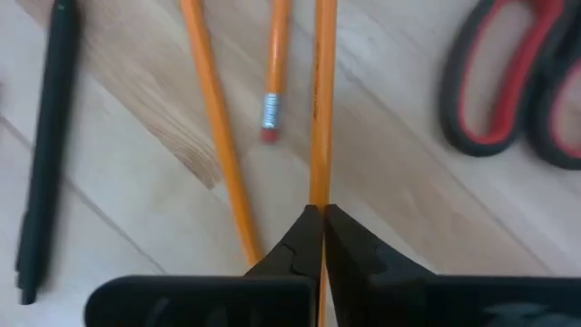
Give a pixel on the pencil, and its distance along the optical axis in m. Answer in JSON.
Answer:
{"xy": [320, 108], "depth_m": 0.121}

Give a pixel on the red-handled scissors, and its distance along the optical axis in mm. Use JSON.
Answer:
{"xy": [508, 82], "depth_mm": 115}

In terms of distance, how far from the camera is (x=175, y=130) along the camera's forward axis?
0.429ft

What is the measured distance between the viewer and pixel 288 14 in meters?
0.123

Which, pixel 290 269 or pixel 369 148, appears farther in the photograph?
pixel 369 148

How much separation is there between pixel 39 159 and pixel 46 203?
20 mm

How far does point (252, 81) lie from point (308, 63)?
0.081 feet

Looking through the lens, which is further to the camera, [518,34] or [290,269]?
[518,34]

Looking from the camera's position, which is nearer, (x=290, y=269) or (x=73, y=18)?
(x=290, y=269)

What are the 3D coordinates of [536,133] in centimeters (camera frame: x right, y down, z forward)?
(9.7, -1.3, 11.6)

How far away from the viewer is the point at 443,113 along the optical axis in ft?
0.391

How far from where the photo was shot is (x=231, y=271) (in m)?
0.135

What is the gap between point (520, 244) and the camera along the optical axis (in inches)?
4.94

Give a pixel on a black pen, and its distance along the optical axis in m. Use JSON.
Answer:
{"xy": [45, 144], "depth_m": 0.129}

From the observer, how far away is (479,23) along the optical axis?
0.375 feet

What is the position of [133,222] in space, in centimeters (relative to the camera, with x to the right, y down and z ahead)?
(-7.3, 2.6, 13.6)

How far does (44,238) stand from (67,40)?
0.089 metres

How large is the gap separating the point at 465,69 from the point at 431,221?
0.063m

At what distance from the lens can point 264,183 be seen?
0.428ft

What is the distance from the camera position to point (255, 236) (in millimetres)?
132
